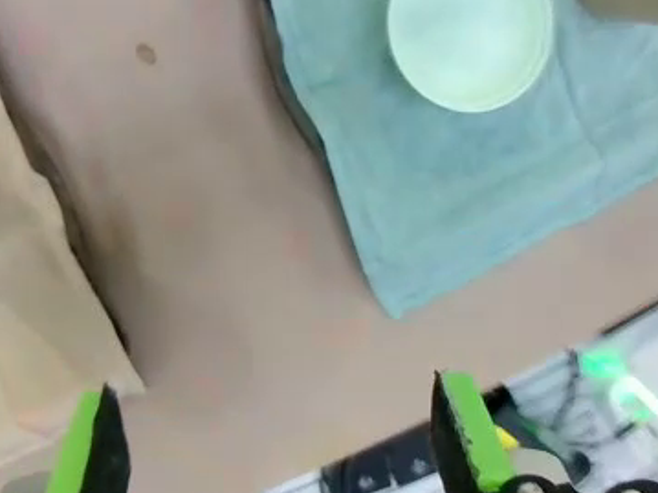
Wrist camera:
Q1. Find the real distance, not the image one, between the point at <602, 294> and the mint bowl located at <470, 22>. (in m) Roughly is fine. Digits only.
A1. 0.28

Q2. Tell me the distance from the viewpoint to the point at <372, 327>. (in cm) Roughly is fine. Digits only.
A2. 51

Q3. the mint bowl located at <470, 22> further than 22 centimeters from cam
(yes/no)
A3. Yes

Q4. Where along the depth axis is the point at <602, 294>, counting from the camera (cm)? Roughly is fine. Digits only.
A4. 54

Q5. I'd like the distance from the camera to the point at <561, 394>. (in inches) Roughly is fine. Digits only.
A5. 29

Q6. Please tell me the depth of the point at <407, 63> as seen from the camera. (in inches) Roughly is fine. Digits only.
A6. 16

